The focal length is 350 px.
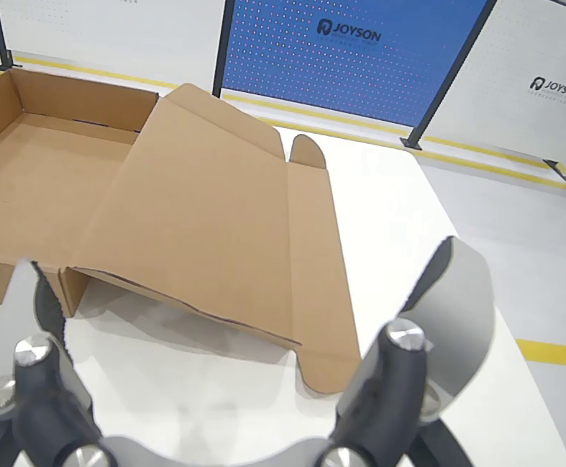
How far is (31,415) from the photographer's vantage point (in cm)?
6.0

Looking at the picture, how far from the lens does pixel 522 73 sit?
240.7 centimetres

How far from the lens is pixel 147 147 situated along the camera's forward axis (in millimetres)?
366

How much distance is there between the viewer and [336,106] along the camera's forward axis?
8.307ft

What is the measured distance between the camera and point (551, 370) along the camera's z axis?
1492 millimetres

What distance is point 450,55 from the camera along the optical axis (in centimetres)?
232.1

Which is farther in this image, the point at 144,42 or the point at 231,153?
the point at 144,42

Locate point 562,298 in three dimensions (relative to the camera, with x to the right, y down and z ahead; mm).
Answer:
(1360, 321, 1847)

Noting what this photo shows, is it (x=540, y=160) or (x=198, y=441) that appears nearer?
(x=198, y=441)

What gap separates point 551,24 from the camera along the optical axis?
7.231 ft

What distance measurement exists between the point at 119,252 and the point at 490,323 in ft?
0.812

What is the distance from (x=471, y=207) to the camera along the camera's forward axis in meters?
2.233

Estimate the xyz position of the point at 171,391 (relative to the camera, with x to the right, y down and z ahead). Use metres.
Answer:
(-0.087, 0.126, 0.259)

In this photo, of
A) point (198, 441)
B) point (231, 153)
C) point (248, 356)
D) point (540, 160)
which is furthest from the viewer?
point (540, 160)

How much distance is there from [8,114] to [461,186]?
2.473 m

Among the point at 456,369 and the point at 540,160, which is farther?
the point at 540,160

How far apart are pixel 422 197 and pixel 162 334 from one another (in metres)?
0.447

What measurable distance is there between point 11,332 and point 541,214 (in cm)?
287.8

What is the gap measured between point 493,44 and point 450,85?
0.311 meters

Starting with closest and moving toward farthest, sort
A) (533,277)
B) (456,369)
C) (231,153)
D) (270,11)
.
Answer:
(456,369) < (231,153) < (533,277) < (270,11)

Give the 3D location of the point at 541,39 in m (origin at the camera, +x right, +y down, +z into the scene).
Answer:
(1.559, -1.168, 2.264)

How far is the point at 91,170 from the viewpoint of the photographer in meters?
0.404

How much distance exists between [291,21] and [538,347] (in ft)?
6.904
